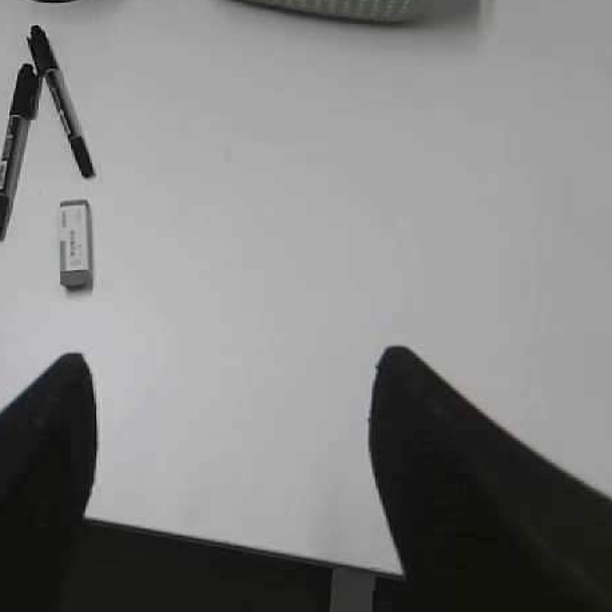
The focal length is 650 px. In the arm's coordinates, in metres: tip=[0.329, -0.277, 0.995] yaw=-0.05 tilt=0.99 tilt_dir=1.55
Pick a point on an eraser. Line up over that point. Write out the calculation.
Eraser: at (74, 217)
Where the gripper would land: (246, 574)
Error right in the image ≈ -0.094 m
Error up in the image ≈ 0.180 m
Image right, in the arm's axes = (cos(yaw), sin(yaw)) = (cos(-0.05), sin(-0.05)) = (0.999, -0.050)
Image up, in the arm's axes = (-sin(yaw), cos(yaw)) = (0.050, 0.999)
Move = error right × image right + error up × image up = -0.094 × (0.999, -0.050) + 0.180 × (0.050, 0.999) = (-0.085, 0.185) m
Goal = tip + move = (0.329, -0.277) + (-0.085, 0.185) = (0.244, -0.092) m
Length of the move = √((-0.085)² + 0.185²) = 0.204 m
Already lined up (within 0.02 m)? 0.204 ≥ 0.02, so no
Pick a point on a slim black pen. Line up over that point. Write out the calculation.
Slim black pen: at (23, 107)
Where the gripper would land: (246, 574)
Error right in the image ≈ -0.135 m
Error up in the image ≈ 0.266 m
Image right, in the arm's axes = (cos(yaw), sin(yaw)) = (cos(-0.05), sin(-0.05)) = (0.999, -0.050)
Image up, in the arm's axes = (-sin(yaw), cos(yaw)) = (0.050, 0.999)
Move = error right × image right + error up × image up = -0.135 × (0.999, -0.050) + 0.266 × (0.050, 0.999) = (-0.122, 0.272) m
Goal = tip + move = (0.329, -0.277) + (-0.122, 0.272) = (0.207, -0.005) m
Length of the move = √((-0.122)² + 0.272²) = 0.298 m
Already lined up (within 0.02 m)? 0.298 ≥ 0.02, so no
